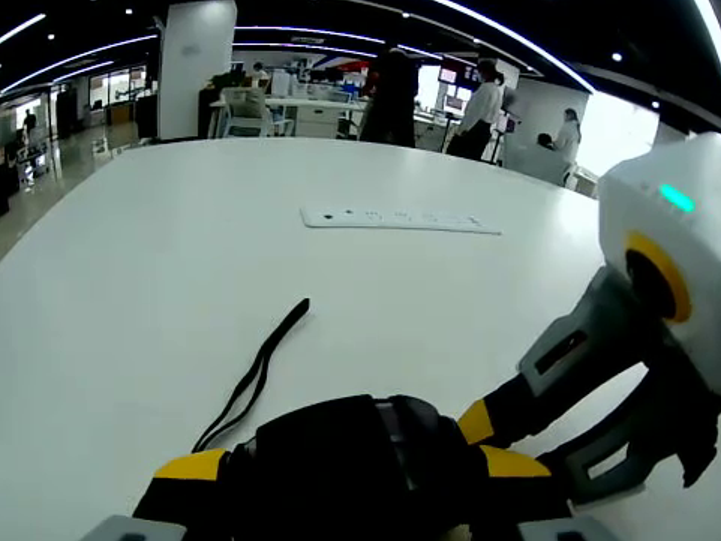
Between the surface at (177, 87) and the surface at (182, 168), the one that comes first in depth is the surface at (182, 168).
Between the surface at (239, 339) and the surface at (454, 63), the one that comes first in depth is the surface at (239, 339).
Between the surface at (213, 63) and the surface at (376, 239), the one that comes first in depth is the surface at (376, 239).
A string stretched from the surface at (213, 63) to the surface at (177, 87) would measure 69.0 centimeters.
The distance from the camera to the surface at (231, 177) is 48.5 centimeters.
